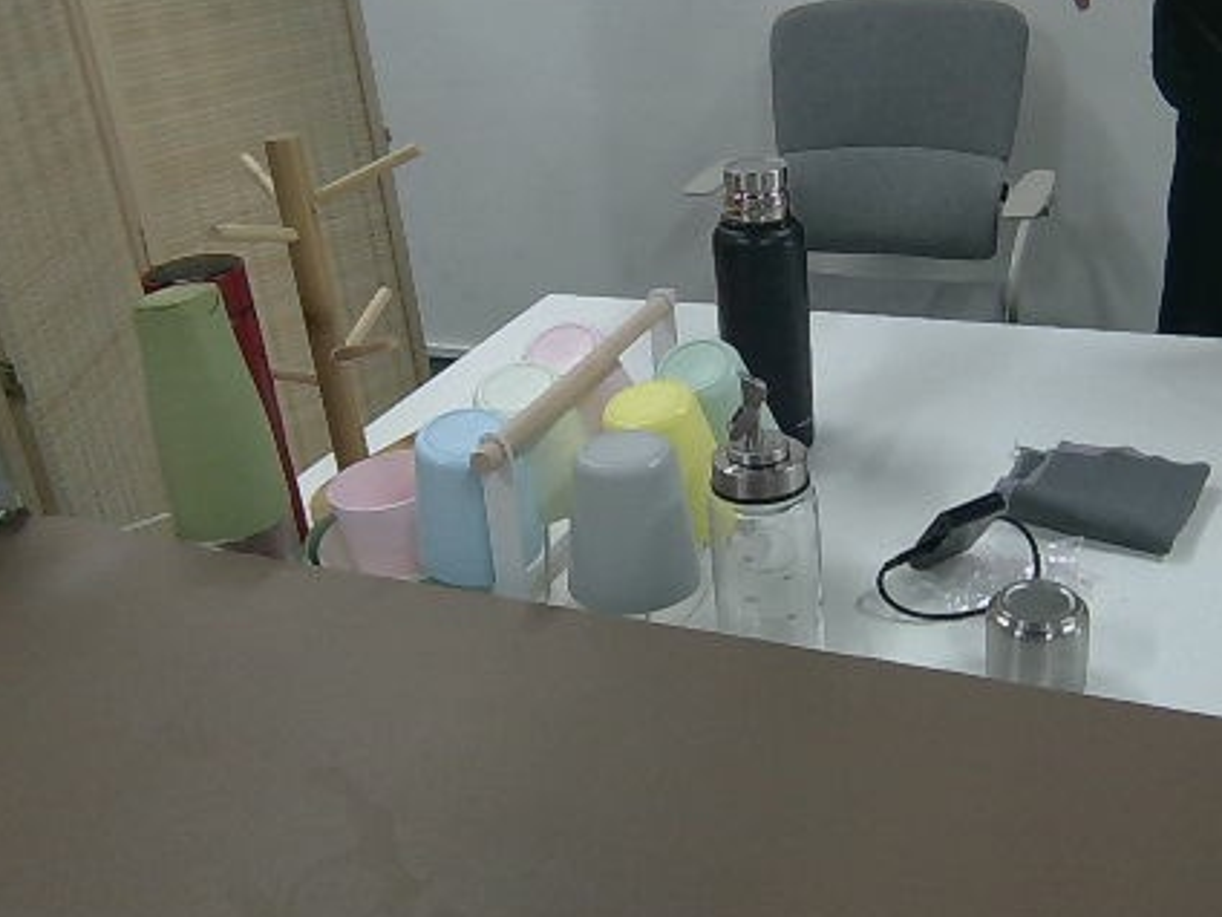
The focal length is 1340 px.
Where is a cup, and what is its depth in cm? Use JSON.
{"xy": [635, 560], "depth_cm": 71.9}
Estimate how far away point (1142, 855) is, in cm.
51.0
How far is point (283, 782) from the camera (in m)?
0.584
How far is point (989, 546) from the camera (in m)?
0.905
